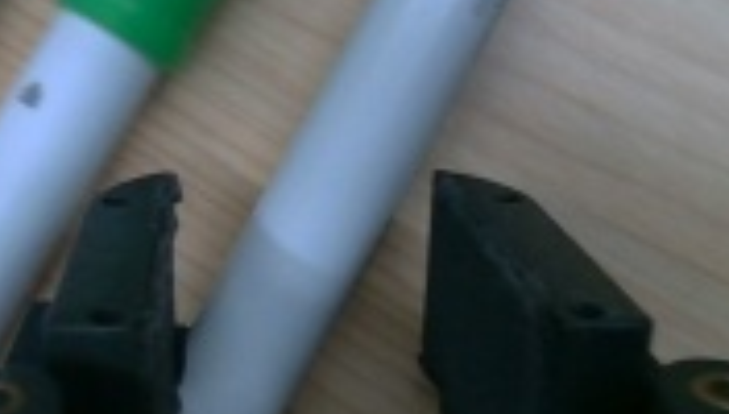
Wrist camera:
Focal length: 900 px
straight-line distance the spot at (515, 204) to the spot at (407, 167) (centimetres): 2
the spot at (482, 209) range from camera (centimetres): 9
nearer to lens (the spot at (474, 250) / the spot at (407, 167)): spot at (474, 250)
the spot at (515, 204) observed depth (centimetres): 9
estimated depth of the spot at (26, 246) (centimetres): 10
